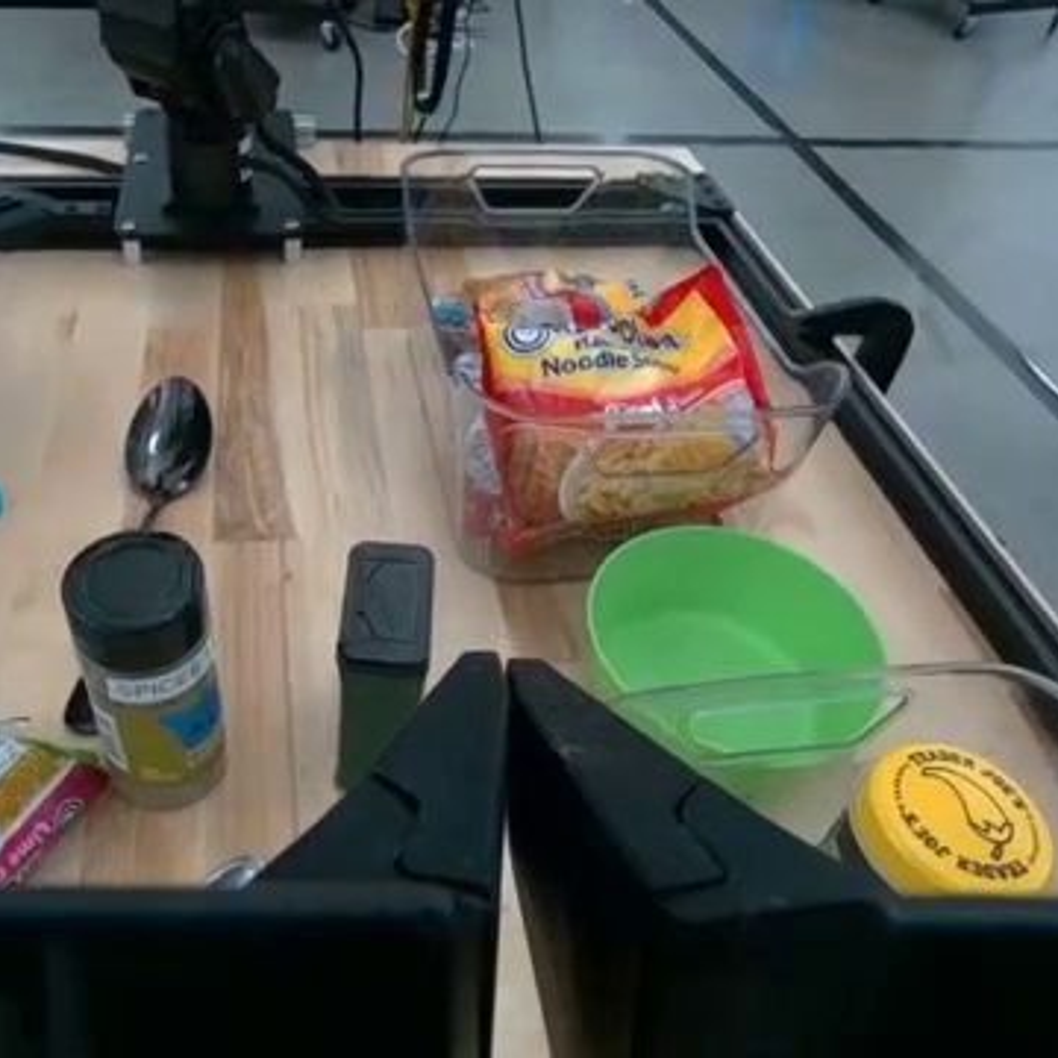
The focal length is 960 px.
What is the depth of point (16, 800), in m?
0.323
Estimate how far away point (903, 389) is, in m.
2.182
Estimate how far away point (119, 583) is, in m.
0.296
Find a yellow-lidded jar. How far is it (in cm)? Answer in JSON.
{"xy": [950, 833], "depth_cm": 24.4}
